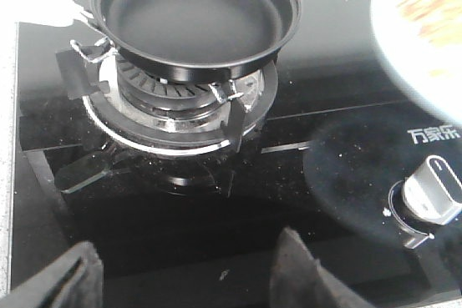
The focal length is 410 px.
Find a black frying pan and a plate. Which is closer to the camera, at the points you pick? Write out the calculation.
Black frying pan: pixel (184, 41), depth ≈ 32.4 cm
Plate: pixel (422, 62), depth ≈ 23.4 cm
Depths: 23.4 < 32.4
Closer: plate
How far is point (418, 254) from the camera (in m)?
0.305
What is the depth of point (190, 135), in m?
0.340
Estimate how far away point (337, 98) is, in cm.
38.9
